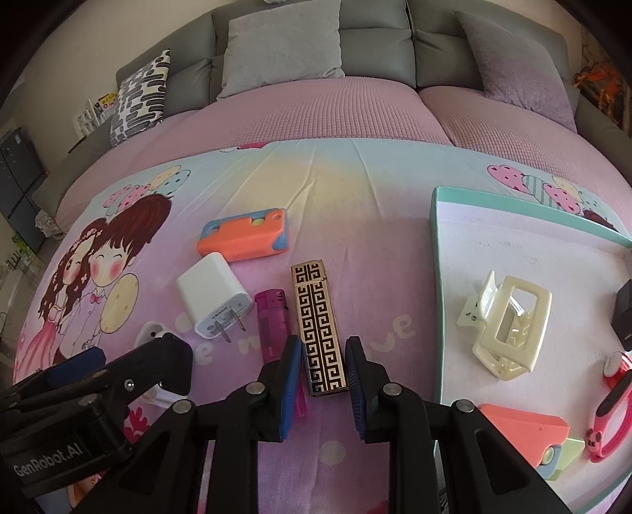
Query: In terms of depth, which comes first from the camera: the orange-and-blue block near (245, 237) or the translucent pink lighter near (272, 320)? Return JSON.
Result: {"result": "translucent pink lighter"}
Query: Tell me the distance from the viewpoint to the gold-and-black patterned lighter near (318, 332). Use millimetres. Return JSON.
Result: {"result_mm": 127}
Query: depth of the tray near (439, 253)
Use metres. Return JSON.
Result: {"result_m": 0.120}
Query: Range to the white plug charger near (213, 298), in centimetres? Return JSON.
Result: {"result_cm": 13.7}
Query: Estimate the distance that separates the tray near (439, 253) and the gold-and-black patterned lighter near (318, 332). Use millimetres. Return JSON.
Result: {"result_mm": 78}
